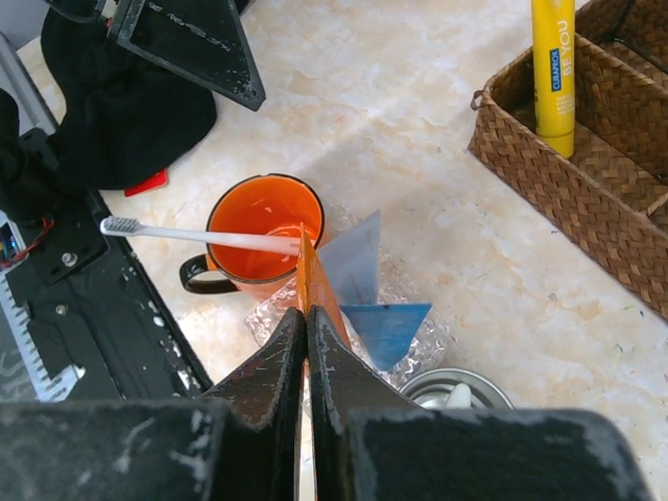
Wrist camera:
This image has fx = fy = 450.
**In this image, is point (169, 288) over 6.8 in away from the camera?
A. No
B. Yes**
B. Yes

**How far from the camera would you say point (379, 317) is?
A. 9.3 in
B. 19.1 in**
A. 9.3 in

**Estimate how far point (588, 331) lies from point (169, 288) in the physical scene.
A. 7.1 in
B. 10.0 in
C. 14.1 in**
C. 14.1 in

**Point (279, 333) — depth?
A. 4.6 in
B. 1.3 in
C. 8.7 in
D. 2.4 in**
A. 4.6 in

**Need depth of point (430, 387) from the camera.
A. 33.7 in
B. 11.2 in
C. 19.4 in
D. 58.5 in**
B. 11.2 in

